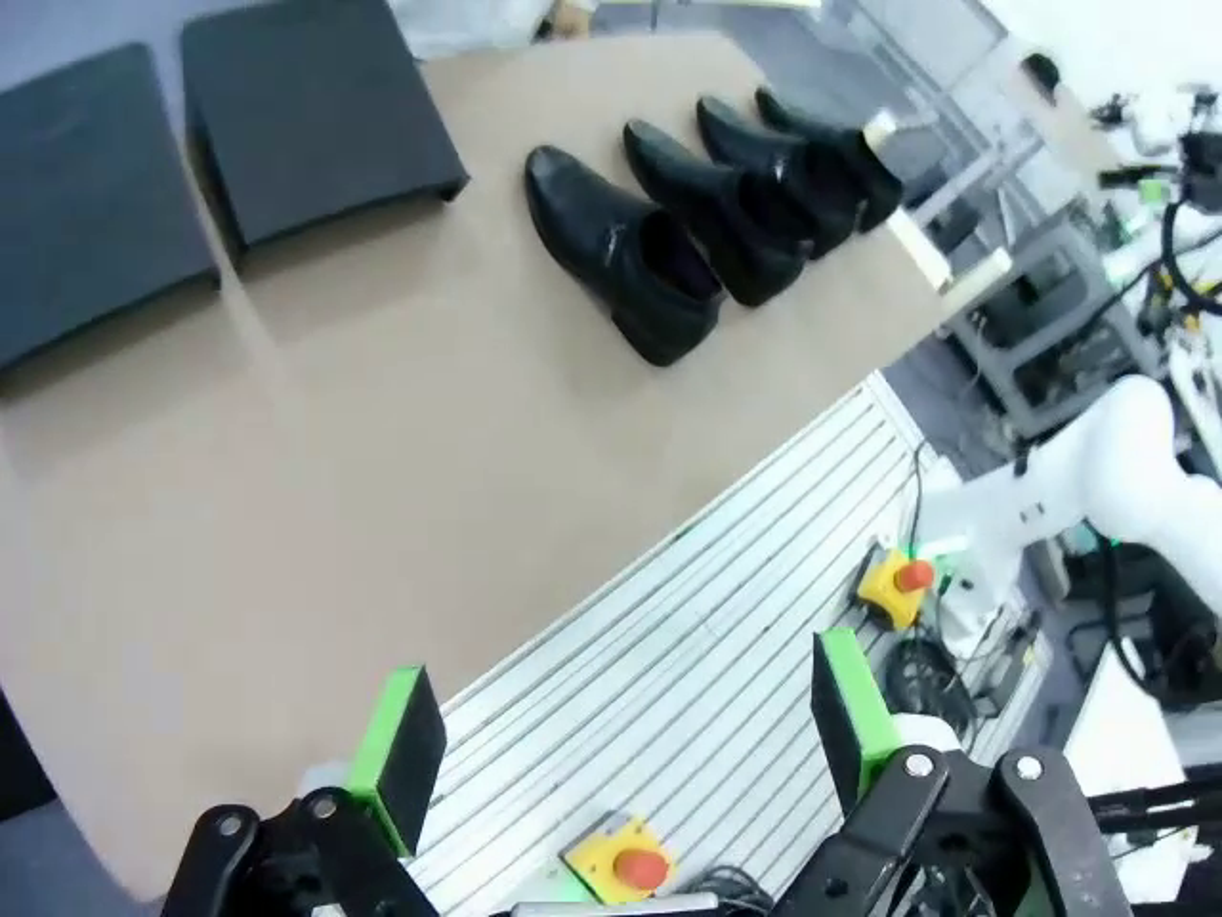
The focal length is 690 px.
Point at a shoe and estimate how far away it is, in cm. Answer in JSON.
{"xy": [608, 237], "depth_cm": 61.2}
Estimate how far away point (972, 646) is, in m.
0.905
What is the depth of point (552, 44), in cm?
79.2
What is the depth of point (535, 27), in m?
0.790
